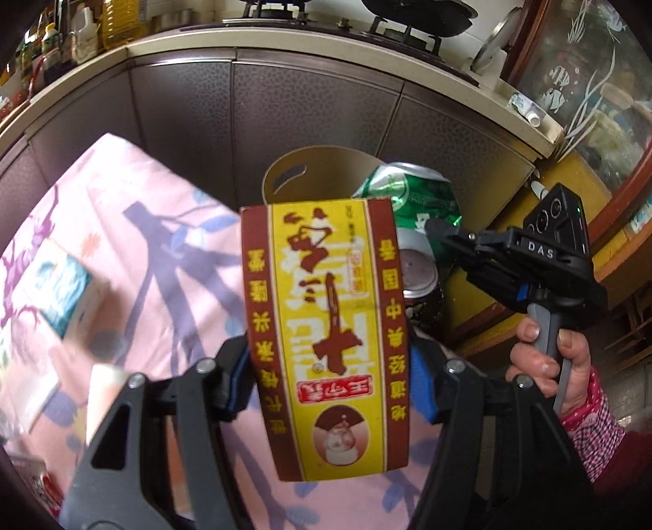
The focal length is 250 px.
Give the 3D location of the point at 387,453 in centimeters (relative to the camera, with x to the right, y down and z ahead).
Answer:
(2.6, 8.6, 8.4)

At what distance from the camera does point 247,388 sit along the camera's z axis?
0.274 feet

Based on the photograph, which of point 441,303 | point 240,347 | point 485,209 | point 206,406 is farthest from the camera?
point 441,303

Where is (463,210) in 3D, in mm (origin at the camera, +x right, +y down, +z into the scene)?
(358, -126, 596)

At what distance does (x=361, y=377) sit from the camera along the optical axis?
90mm

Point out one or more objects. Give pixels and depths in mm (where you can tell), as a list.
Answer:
- pink flowered cloth [122,244]: 177 mm
- silver-topped dark can [419,281]
- crushed green can [412,195]: 191 mm
- tan paper bucket [309,171]: 387 mm
- glass-fronted cabinet [590,82]

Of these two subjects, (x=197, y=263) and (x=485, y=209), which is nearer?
(x=197, y=263)

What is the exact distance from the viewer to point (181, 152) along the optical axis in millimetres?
636

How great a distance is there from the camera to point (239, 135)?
56.7 centimetres

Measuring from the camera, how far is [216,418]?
60 mm

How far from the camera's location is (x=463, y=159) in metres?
0.484

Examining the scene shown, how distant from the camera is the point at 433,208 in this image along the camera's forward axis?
193 mm

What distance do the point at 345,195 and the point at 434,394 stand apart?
1.284 ft

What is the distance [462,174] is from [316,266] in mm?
564

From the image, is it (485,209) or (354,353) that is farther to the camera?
(485,209)

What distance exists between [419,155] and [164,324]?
0.562 m

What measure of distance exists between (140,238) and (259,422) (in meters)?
0.187

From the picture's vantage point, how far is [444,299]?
803 millimetres
